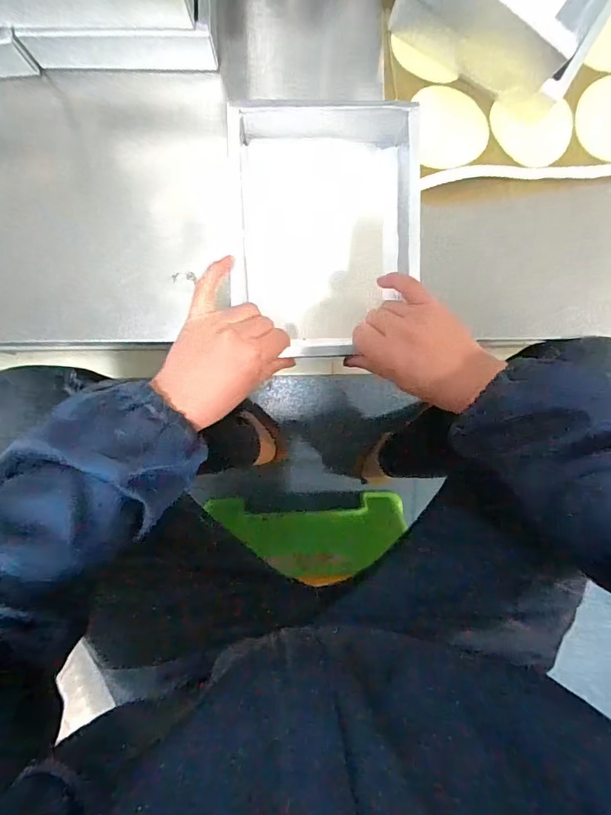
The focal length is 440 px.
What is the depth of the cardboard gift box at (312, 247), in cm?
39.9
